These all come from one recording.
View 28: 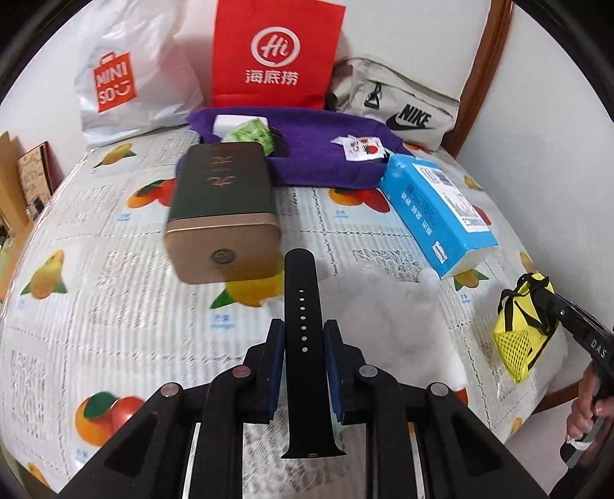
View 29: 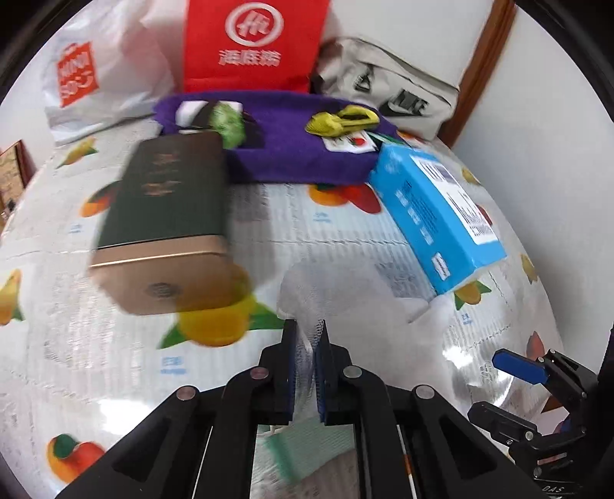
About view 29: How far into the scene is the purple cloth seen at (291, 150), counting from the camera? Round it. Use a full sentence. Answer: The depth at the purple cloth seen at (291, 150) is 0.20 metres.
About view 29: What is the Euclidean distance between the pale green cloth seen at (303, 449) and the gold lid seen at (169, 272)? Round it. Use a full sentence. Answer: The 3D distance between the pale green cloth seen at (303, 449) and the gold lid seen at (169, 272) comes to 0.12 metres.
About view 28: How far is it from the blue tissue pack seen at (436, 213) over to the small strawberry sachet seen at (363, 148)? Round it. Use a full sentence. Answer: Taking depth into account, the blue tissue pack seen at (436, 213) and the small strawberry sachet seen at (363, 148) are 0.18 metres apart.
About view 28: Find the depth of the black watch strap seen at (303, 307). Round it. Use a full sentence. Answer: The distance between the lens and the black watch strap seen at (303, 307) is 0.13 metres.
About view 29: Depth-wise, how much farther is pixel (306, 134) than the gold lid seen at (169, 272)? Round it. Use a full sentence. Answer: Seen from the camera, pixel (306, 134) lies further off than the gold lid seen at (169, 272) by about 0.19 metres.
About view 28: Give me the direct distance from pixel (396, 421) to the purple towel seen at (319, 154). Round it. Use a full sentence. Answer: The vector from pixel (396, 421) to the purple towel seen at (319, 154) has a length of 0.35 metres.
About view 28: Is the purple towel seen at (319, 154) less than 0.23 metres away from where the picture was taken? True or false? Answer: false
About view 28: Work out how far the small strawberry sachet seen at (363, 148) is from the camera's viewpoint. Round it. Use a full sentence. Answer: The depth of the small strawberry sachet seen at (363, 148) is 0.33 metres.
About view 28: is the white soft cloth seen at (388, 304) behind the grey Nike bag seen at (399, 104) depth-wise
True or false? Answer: false
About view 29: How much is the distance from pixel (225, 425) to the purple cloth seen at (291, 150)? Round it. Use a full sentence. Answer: The Euclidean distance from pixel (225, 425) to the purple cloth seen at (291, 150) measures 0.21 metres.
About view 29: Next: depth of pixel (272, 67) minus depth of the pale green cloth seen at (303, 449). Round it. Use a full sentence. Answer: The extra depth of pixel (272, 67) over the pale green cloth seen at (303, 449) is 0.18 metres.
